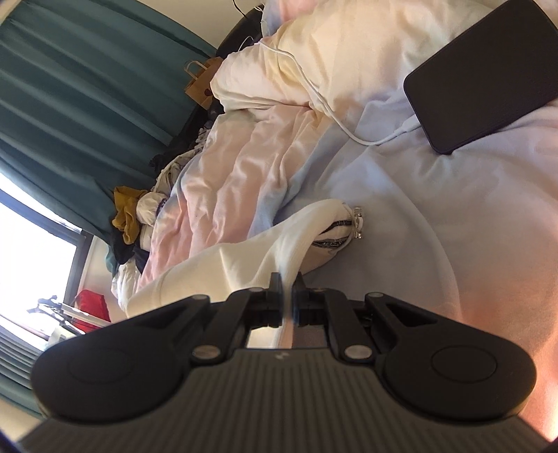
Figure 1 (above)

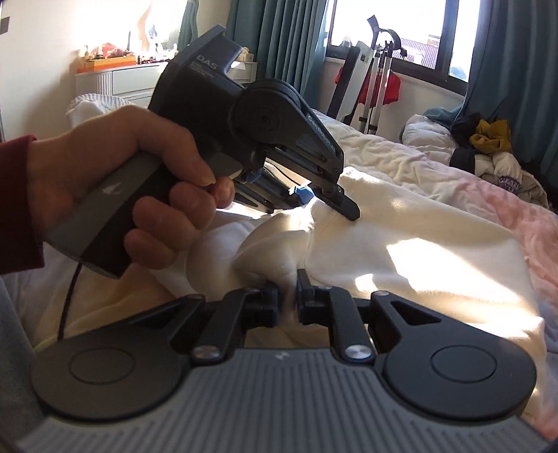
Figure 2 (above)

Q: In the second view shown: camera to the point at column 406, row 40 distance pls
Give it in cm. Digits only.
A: 129.2
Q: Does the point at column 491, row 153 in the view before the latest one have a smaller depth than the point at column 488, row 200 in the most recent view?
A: yes
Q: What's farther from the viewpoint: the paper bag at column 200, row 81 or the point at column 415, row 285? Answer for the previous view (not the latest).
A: paper bag at column 200, row 81
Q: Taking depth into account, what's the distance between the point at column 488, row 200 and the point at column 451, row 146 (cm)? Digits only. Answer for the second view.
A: 70.6
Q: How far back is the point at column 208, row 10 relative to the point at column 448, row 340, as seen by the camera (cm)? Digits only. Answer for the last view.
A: 136.8
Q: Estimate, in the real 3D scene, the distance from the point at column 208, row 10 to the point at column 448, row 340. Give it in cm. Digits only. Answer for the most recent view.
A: 217.1
